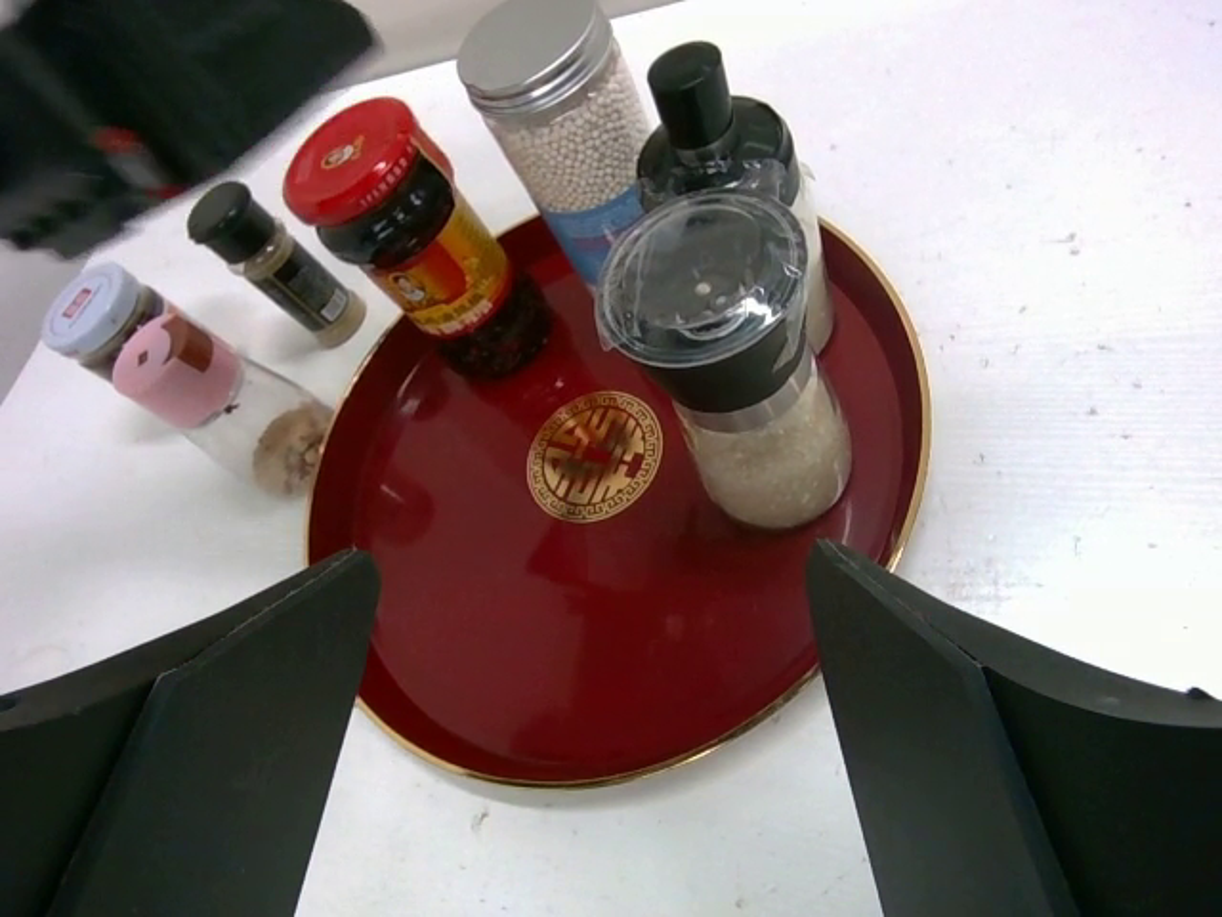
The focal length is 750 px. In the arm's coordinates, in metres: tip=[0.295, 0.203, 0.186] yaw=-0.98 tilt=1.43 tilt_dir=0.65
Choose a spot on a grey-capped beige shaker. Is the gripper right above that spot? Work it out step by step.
Grey-capped beige shaker: pixel (734, 356)
Where the gripper would land: (756, 714)
Error right in the picture ≈ 0.027 m (measured parallel to the ground, though from here the point appears left of the landing spot)
Error up in the picture ≈ 0.067 m
Picture right, in the arm's axes = (cos(yaw), sin(yaw)) = (cos(-0.98), sin(-0.98)) = (0.557, -0.830)
Picture up, in the arm's axes = (-sin(yaw), cos(yaw)) = (0.830, 0.557)
Move = error right * picture right + error up * picture up = 0.027 * (0.557, -0.830) + 0.067 * (0.830, 0.557) = (0.071, 0.015) m
Goal = tip + move = (0.295, 0.203) + (0.071, 0.015) = (0.366, 0.218) m
Distance to move = sqrt(0.071^2 + 0.015^2) = 0.073 m
Lined up (within 0.02 m)? 0.073 >= 0.02, so no
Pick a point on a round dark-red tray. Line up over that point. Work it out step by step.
Round dark-red tray: pixel (573, 631)
Where the gripper would land: (756, 714)
Error right in the picture ≈ -0.080 m
Error up in the picture ≈ 0.046 m
Picture right, in the arm's axes = (cos(yaw), sin(yaw)) = (cos(-0.98), sin(-0.98)) = (0.557, -0.830)
Picture up, in the arm's axes = (-sin(yaw), cos(yaw)) = (0.830, 0.557)
Move = error right * picture right + error up * picture up = -0.080 * (0.557, -0.830) + 0.046 * (0.830, 0.557) = (-0.006, 0.092) m
Goal = tip + move = (0.295, 0.203) + (-0.006, 0.092) = (0.289, 0.295) m
Distance to move = sqrt((-0.006)^2 + 0.092^2) = 0.092 m
Lined up to begin with (within 0.02 m)? 0.092 >= 0.02, so no
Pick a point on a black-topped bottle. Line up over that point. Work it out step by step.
Black-topped bottle: pixel (713, 121)
Where the gripper would land: (756, 714)
Error right in the picture ≈ 0.030 m (measured parallel to the ground, though from here the point appears left of the landing spot)
Error up in the picture ≈ 0.164 m
Picture right, in the arm's axes = (cos(yaw), sin(yaw)) = (cos(-0.98), sin(-0.98)) = (0.557, -0.830)
Picture up, in the arm's axes = (-sin(yaw), cos(yaw)) = (0.830, 0.557)
Move = error right * picture right + error up * picture up = 0.030 * (0.557, -0.830) + 0.164 * (0.830, 0.557) = (0.153, 0.066) m
Goal = tip + move = (0.295, 0.203) + (0.153, 0.066) = (0.448, 0.269) m
Distance to move = sqrt(0.153^2 + 0.066^2) = 0.167 m
Lined up to begin with (within 0.02 m)? 0.167 >= 0.02, so no
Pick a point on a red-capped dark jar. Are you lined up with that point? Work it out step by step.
Red-capped dark jar: pixel (384, 201)
Where the gripper would land: (756, 714)
Error right in the picture ≈ -0.106 m
Error up in the picture ≈ 0.189 m
Picture right, in the arm's axes = (cos(yaw), sin(yaw)) = (cos(-0.98), sin(-0.98)) = (0.557, -0.830)
Picture up, in the arm's axes = (-sin(yaw), cos(yaw)) = (0.830, 0.557)
Move = error right * picture right + error up * picture up = -0.106 * (0.557, -0.830) + 0.189 * (0.830, 0.557) = (0.098, 0.193) m
Goal = tip + move = (0.295, 0.203) + (0.098, 0.193) = (0.393, 0.396) m
Distance to move = sqrt(0.098^2 + 0.193^2) = 0.216 m
Lined up (within 0.02 m)? 0.216 >= 0.02, so no
